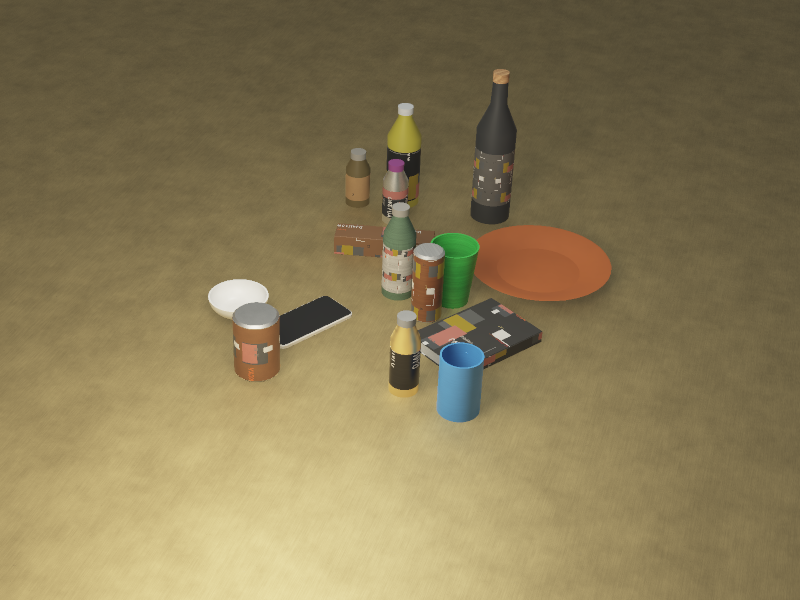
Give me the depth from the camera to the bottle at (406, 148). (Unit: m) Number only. 2.55
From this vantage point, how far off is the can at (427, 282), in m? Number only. 2.24
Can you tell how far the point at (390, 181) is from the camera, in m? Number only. 2.52
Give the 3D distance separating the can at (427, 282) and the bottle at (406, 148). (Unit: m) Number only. 0.41
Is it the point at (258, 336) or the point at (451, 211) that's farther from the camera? point at (451, 211)
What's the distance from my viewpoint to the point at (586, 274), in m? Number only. 2.43
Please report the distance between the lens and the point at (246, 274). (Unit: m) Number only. 2.40
